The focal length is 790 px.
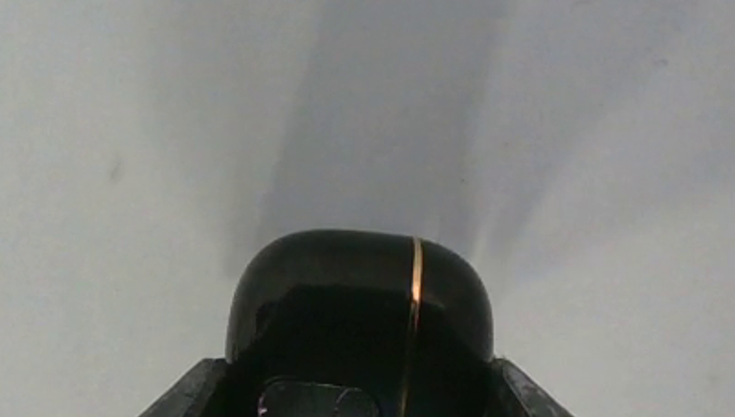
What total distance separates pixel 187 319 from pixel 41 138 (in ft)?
0.150

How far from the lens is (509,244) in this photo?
0.162 m

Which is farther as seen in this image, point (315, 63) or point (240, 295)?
point (315, 63)

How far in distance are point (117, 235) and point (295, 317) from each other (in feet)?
0.179

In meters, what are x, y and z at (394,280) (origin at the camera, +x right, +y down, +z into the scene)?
(0.004, 0.012, 0.123)

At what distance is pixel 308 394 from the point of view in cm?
12.1

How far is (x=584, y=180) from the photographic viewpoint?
159mm

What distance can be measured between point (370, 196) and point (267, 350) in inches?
1.84

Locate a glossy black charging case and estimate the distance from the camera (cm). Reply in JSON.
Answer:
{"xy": [362, 375], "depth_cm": 12.1}

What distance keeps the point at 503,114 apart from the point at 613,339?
0.055 metres

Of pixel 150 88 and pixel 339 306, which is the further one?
pixel 150 88

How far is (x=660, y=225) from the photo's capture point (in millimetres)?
162

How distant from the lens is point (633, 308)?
167mm

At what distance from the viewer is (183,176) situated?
156mm

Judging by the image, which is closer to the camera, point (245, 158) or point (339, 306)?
point (339, 306)

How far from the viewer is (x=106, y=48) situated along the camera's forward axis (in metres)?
0.149

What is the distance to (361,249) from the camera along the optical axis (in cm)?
12.7

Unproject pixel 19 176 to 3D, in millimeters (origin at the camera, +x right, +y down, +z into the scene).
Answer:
(-68, -6, 154)
